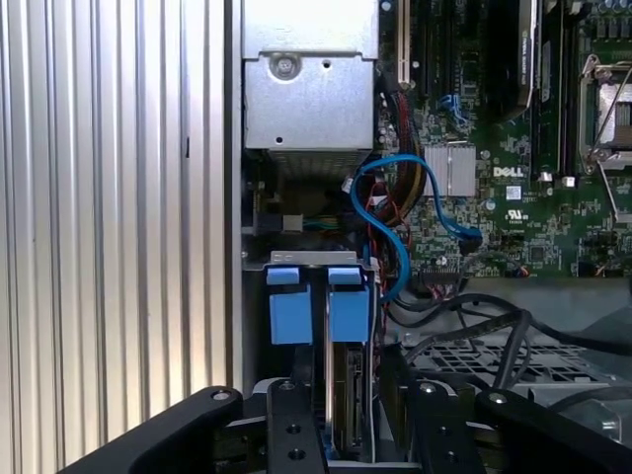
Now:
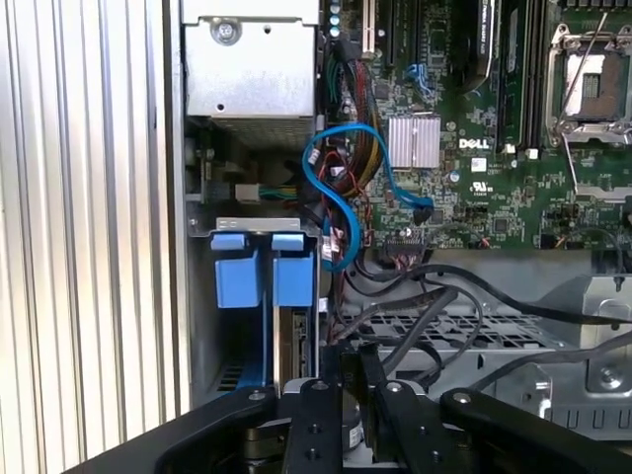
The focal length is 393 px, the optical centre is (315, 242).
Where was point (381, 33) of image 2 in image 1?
[416, 64]
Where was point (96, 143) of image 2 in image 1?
[128, 173]
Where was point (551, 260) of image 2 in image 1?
[588, 288]
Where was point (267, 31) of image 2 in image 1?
[326, 65]
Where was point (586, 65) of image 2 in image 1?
[620, 94]
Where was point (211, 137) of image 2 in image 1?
[260, 169]
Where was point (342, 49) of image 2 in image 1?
[385, 81]
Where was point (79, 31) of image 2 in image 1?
[116, 64]
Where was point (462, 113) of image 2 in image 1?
[496, 141]
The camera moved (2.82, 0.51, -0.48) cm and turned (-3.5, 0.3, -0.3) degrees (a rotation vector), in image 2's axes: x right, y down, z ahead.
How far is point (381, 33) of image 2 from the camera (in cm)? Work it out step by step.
Match in image 1: (416, 64)
Lens distortion: small
With the camera's turn undone = (416, 64) rotated by (3.5, -0.3, 0.3) degrees = (418, 35)
Disparity in x = 418 - 381 = 37 px
Pixels from centre = 418 - 315 = 103 px
Depth = (focal length * move right - pixels from centre * move ahead) / disparity = (393 * 2.82 - 103 * (-0.48)) / 37 = (1108.26 - (-49.44)) / 37 = 1157.7 / 37 = 31.3 cm
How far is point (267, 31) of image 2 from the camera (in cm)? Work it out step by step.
Match in image 1: (326, 65)
Lens distortion: small
With the camera's turn undone = (326, 65) rotated by (3.5, -0.3, 0.3) degrees = (325, 35)
Disparity in x = 325 - 267 = 58 px
Pixels from centre = 325 - 315 = 10 px
Depth = (focal length * move right - pixels from centre * move ahead) / disparity = (393 * 2.82 - 10 * (-0.48)) / 58 = (1108.26 - (-4.8)) / 58 = 1113.06 / 58 = 19.2 cm
